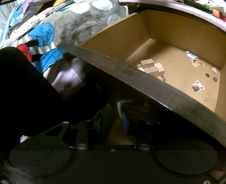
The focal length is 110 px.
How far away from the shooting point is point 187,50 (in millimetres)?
309

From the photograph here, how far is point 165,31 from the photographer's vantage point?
0.320 m

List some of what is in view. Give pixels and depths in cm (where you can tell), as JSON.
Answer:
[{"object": "drawer handle", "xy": [119, 105]}, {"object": "open brown drawer", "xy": [176, 35], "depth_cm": 29.9}]

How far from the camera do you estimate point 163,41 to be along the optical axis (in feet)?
1.205

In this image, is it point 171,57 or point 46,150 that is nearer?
point 46,150

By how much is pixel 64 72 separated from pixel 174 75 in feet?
1.154

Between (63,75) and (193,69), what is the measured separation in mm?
437

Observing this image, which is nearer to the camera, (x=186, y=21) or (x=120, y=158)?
(x=120, y=158)

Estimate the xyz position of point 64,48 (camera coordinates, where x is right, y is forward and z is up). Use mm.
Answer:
(-101, 184, 90)

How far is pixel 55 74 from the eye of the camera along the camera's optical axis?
0.993ft

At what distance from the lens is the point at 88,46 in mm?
232

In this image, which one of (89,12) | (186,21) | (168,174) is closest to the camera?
(168,174)

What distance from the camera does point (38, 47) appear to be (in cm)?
23.6

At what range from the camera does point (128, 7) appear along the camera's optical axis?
0.275 metres

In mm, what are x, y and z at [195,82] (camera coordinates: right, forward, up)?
(243, 242, 28)

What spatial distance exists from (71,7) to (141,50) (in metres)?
0.313

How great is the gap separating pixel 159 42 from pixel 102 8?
27.0cm

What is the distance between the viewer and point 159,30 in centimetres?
33.6
